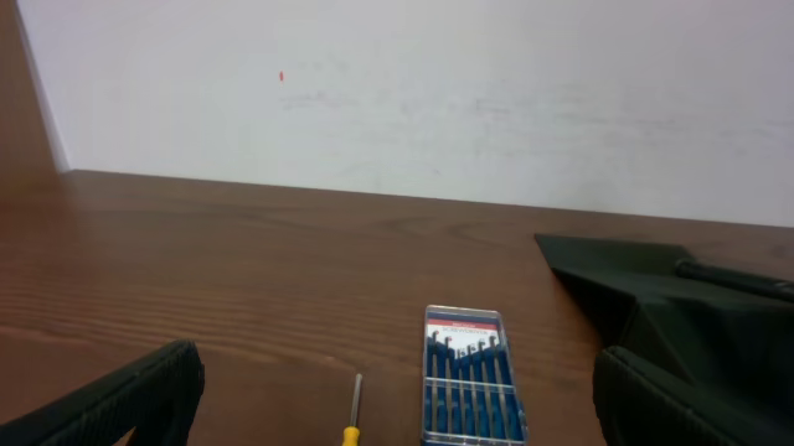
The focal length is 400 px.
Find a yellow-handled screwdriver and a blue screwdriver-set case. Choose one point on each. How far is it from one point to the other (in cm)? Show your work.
Yellow-handled screwdriver: pixel (354, 423), depth ≈ 28.1 cm
Blue screwdriver-set case: pixel (473, 409), depth ≈ 28.0 cm
Difference across the image ≈ 8.4 cm
Depth difference = 28.1 - 28.0 = 0.1 cm
Distance = √(difference across the image² + depth difference²) = √(8.4² + 0.1²) = 8.4 cm
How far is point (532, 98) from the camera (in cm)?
54.9
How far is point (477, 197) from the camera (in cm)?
62.2
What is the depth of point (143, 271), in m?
0.42
